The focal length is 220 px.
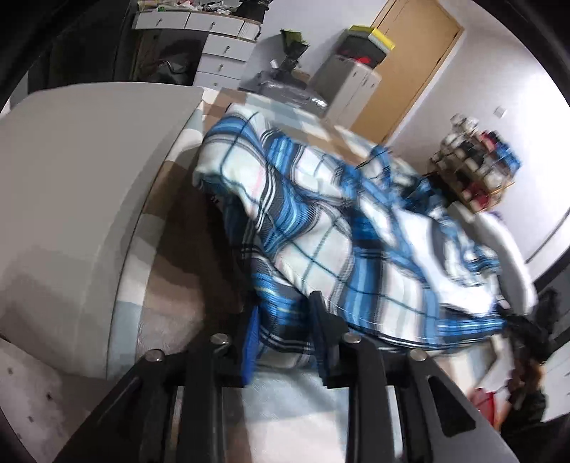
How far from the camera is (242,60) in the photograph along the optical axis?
1000mm

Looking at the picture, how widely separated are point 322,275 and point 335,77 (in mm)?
1707

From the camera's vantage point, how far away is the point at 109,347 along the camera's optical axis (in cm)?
8.4

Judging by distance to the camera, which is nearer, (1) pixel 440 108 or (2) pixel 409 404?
(2) pixel 409 404

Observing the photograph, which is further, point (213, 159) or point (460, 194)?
point (460, 194)

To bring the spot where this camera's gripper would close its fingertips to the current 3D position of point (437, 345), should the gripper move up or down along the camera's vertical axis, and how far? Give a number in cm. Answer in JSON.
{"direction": "down", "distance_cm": 5.3}

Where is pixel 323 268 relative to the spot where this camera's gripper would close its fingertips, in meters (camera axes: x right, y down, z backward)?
(0.024, -0.020, 0.000)

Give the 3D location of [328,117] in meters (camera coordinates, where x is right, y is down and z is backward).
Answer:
(0.317, -0.905, -1.367)

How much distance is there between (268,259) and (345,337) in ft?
0.192

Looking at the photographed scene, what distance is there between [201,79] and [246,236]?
1.518m

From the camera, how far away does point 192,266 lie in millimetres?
138

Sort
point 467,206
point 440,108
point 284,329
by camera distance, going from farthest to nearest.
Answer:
point 440,108
point 467,206
point 284,329

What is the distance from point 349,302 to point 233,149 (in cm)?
11.3

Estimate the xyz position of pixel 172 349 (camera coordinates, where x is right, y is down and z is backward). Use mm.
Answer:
(-65, 61, -105)

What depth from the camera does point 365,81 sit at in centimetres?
114.4

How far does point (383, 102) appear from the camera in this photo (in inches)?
66.94

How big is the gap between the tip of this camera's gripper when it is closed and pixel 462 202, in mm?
1562

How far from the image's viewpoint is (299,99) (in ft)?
3.535

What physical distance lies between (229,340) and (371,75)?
1714mm

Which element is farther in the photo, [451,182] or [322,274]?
[451,182]

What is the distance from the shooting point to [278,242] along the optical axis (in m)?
0.123

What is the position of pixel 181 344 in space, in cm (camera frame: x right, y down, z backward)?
(-6.0, 5.8, -10.9)

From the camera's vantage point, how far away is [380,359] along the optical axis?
6.1 centimetres

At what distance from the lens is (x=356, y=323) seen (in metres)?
0.123

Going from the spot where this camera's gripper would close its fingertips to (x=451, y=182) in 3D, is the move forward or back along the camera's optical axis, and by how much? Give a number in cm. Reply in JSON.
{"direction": "forward", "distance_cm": 103.3}

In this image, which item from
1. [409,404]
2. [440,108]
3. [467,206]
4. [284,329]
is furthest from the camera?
[440,108]

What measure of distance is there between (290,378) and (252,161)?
13.6cm
